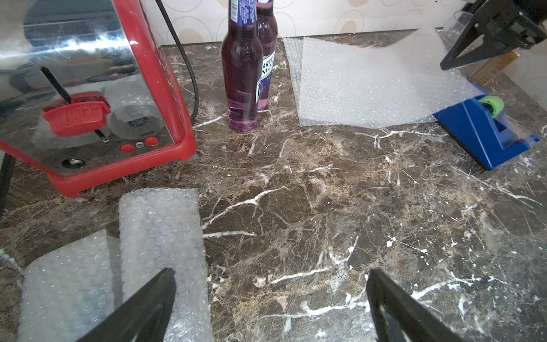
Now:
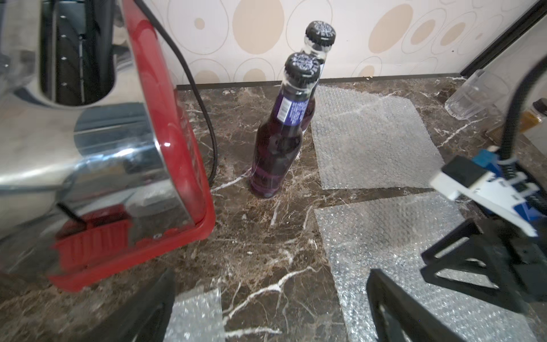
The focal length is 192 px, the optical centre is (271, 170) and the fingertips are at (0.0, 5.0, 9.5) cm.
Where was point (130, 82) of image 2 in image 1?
out of view
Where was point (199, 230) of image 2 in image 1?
[179, 149]
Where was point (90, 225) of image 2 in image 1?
[72, 102]
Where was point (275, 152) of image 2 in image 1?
[240, 64]
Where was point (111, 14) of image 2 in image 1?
out of view
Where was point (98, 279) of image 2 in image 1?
[91, 186]
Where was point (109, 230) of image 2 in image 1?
[88, 108]
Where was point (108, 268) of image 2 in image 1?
[99, 175]
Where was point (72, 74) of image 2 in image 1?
out of view
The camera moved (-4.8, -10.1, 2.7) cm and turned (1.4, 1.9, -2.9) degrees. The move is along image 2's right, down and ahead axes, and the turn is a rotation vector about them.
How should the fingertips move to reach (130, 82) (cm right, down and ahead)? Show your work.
Match in image 1: out of view, so can't triangulate
Depth ~ 13.3 cm
Right of the camera ~ -9.8 cm
Down from the camera ~ -5.8 cm
Offset = (right, down, depth) - fingertips = (-9.8, -5.8, 13.3) - (0.0, 5.0, 9.5) = (-9.8, -10.8, 3.8) cm
Would the fingertips close on that exact spot? no
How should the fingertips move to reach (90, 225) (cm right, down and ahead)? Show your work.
Match in image 1: (72, 102)
Lens distortion: small
Corrected for the turn = (72, 102) rotated by (-1.4, -1.9, 2.9) degrees = (64, 95)
Parallax in y = 95 - 225 = -130 px
Pixels from centre = 95 - 170 = -75 px
Depth = (focal length * move down - pixels from centre * move ahead) / parallax = (192 * (-10.1) - (-75) * 2.7) / (-130) = (-1939.2 - (-202.5)) / (-130) = -1736.7 / (-130) = 13.4 cm
Right of the camera ~ -12.7 cm
Down from the camera ~ 3.6 cm
Offset = (right, down, depth) - fingertips = (-12.7, 3.6, 13.4) - (0.0, 5.0, 9.5) = (-12.7, -1.4, 3.9) cm
Would the fingertips close on that exact spot? no
